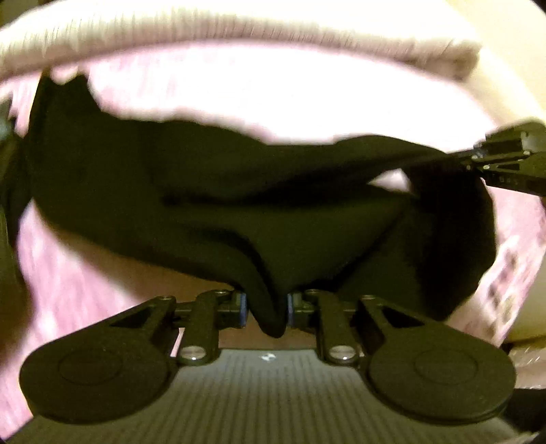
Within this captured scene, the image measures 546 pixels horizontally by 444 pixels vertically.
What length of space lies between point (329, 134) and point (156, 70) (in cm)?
31.6

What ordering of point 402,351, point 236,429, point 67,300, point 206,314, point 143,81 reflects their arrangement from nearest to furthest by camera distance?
point 236,429
point 402,351
point 206,314
point 67,300
point 143,81

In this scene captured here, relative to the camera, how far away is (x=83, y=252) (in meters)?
0.188

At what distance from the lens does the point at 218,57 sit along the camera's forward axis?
0.398m

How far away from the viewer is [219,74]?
1.202 ft

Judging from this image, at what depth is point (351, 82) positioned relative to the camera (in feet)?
1.461

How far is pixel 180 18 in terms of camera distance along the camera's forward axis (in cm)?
33.2

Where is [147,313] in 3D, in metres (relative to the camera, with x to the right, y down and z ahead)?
(-0.048, 0.032, 0.084)

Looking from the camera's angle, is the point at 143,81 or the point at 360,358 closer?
the point at 360,358

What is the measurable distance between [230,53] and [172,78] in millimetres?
143

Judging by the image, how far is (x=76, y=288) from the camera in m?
0.174

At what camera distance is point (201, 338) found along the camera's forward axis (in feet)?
0.230

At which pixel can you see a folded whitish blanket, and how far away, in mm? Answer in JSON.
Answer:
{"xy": [238, 24], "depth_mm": 396}

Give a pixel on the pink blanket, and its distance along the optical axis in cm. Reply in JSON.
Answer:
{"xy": [68, 290], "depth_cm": 17.0}

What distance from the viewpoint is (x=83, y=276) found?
181 mm

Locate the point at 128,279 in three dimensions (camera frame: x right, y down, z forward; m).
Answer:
(-0.125, 0.045, 0.189)

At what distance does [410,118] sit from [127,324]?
55.4cm

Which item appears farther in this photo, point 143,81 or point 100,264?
point 143,81

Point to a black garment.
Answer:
(204, 191)

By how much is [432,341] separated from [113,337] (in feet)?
0.327
